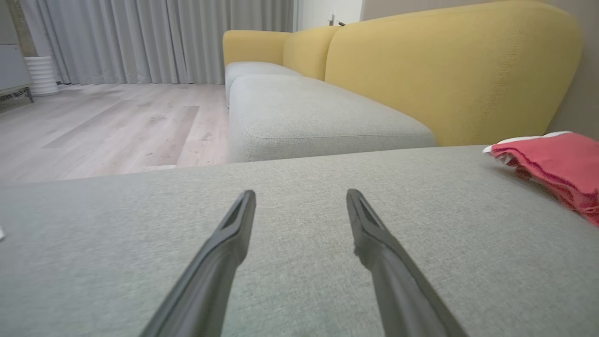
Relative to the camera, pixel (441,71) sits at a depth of 27in.
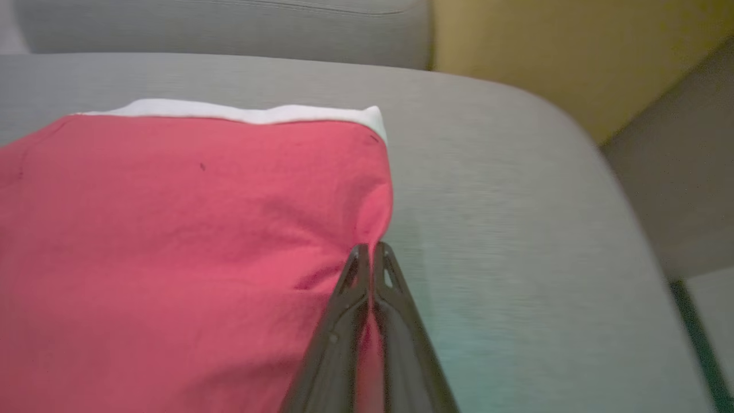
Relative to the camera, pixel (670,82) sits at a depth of 14in.
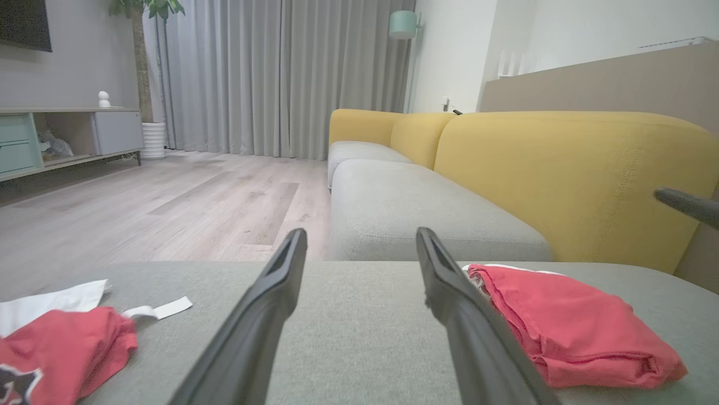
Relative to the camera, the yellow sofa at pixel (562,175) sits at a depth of 30in.
